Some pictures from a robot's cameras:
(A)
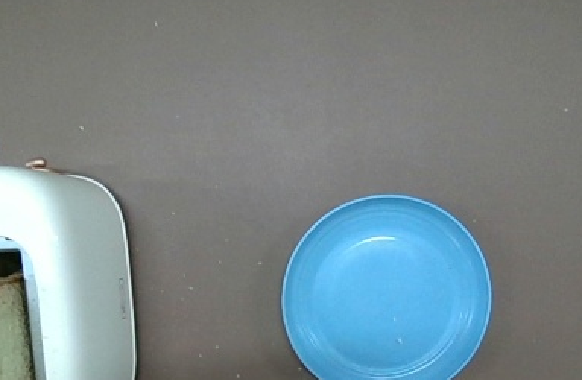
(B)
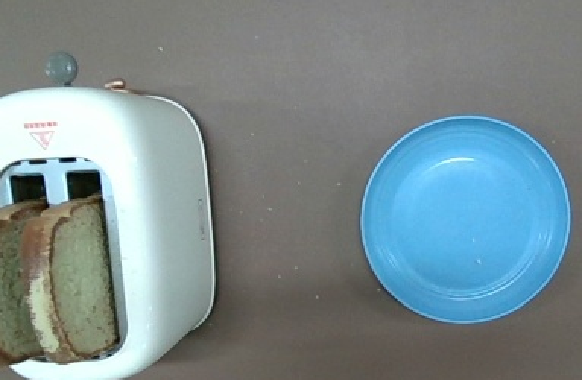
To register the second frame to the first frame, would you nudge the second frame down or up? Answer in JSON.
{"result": "down"}

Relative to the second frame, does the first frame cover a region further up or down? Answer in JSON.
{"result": "up"}

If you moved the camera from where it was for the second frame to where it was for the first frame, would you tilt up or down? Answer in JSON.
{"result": "up"}

